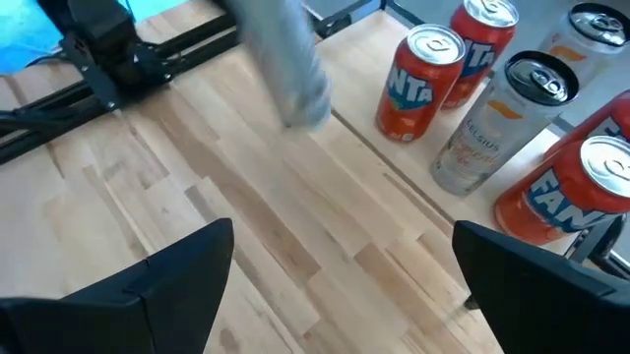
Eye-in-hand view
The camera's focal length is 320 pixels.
Input: Was the camera aimed too far right to have the red Fanta can at <608, 121> centred?
Output: no
Input: If the orange can at <572, 195> slid straight toward the gripper, which way would it move across this image, left or right?
Output: left
Input: Which side edge, left or right, would the orange can at <572, 195> leave the frame through if it took the longest horizontal path out?
Output: left
Input: If someone viewed this photo upside down, would the red Fanta can at <608, 121> look lower than the orange can at <572, 195> to them?
Output: yes
